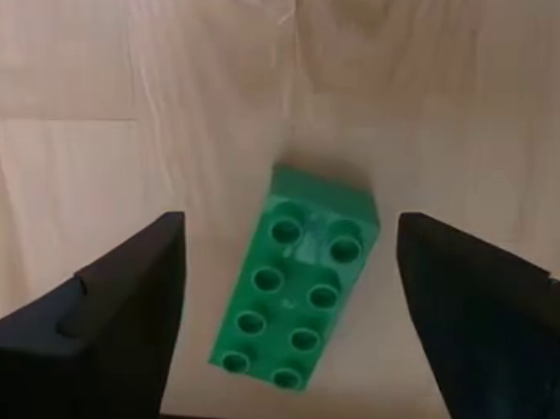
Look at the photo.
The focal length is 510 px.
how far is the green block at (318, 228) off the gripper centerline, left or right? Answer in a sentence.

In the left-right direction, the green block is displaced from the claw by 0.010 m right.

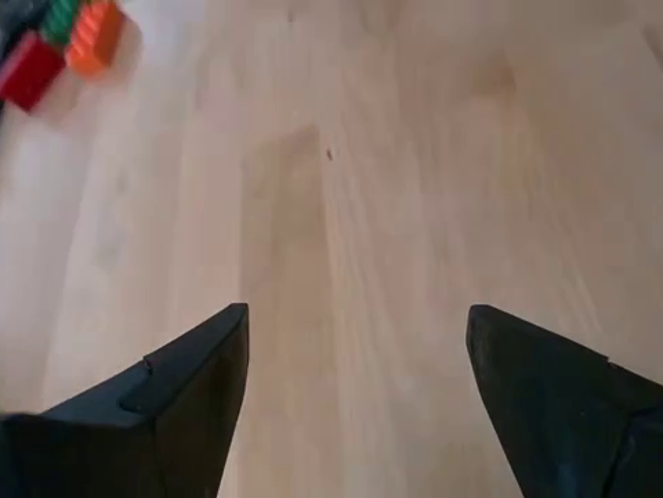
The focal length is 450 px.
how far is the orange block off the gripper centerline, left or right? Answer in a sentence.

In the left-right direction, the orange block is displaced from the claw by 0.195 m left.

